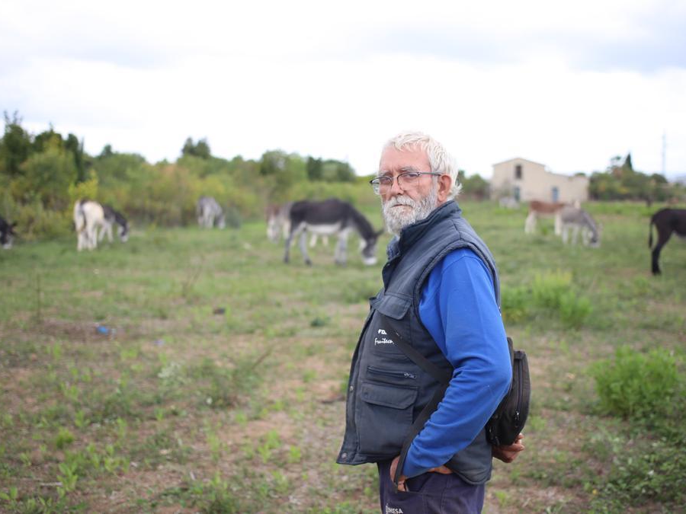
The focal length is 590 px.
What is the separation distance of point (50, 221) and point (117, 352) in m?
14.0

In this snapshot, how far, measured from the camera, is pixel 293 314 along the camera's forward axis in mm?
9855

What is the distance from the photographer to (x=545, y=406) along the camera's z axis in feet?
19.2

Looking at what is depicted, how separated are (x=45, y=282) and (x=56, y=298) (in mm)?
1986

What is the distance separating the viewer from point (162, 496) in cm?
429

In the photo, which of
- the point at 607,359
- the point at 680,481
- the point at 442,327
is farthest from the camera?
the point at 607,359

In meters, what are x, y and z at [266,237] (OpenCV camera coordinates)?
(-3.04, -0.79, 23.82)

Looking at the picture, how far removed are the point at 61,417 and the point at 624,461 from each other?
485 centimetres

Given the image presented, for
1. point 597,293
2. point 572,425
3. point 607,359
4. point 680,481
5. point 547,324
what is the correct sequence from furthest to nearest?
point 597,293, point 547,324, point 607,359, point 572,425, point 680,481

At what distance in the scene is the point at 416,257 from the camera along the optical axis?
88.3 inches

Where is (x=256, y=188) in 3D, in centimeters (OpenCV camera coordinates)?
(-540, -431, 3744)

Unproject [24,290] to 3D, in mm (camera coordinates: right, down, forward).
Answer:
(-5618, 591, 10704)

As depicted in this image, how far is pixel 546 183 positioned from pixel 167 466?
52605mm

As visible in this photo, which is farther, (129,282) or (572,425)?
(129,282)

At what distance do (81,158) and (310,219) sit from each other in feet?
43.2

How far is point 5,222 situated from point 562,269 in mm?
14913

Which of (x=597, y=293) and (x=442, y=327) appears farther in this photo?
(x=597, y=293)

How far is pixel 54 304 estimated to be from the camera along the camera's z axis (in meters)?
9.68

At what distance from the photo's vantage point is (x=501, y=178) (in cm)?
5552

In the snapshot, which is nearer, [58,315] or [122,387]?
[122,387]

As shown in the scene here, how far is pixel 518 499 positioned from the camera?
4232 mm

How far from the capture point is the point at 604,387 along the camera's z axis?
18.0 feet

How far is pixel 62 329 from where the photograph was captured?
325 inches
